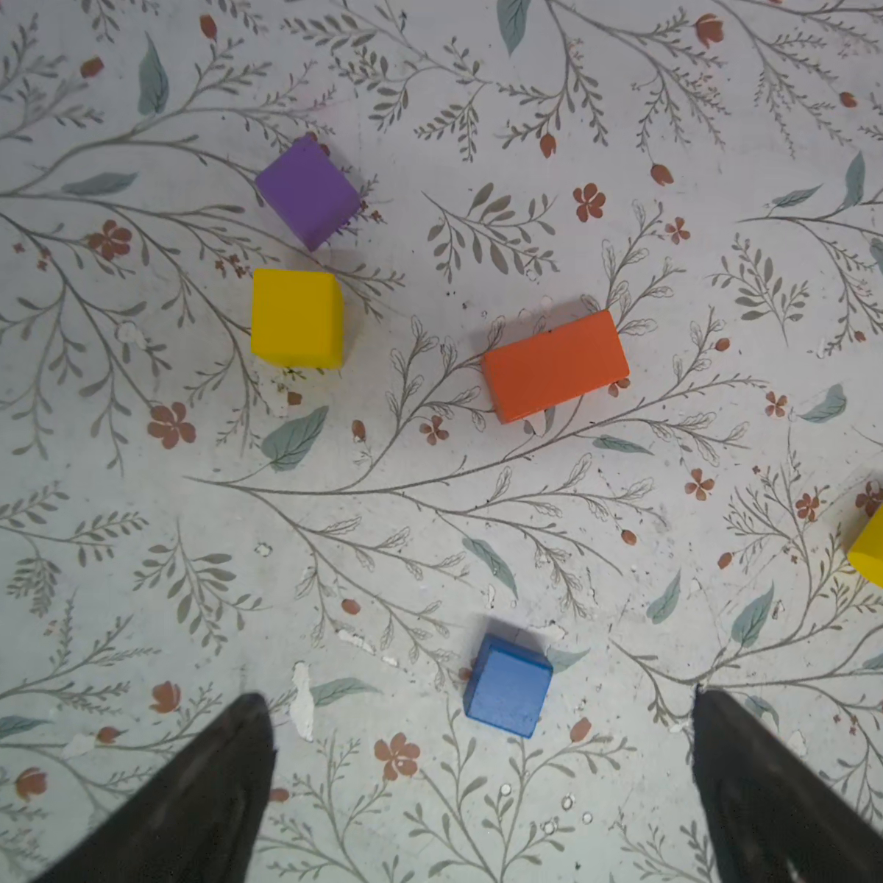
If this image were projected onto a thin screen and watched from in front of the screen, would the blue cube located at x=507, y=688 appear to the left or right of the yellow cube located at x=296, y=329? right
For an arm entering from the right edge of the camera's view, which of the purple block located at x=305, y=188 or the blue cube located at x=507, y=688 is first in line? the blue cube
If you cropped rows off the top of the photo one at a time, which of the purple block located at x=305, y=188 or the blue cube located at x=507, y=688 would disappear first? the purple block
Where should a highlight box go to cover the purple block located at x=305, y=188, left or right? left
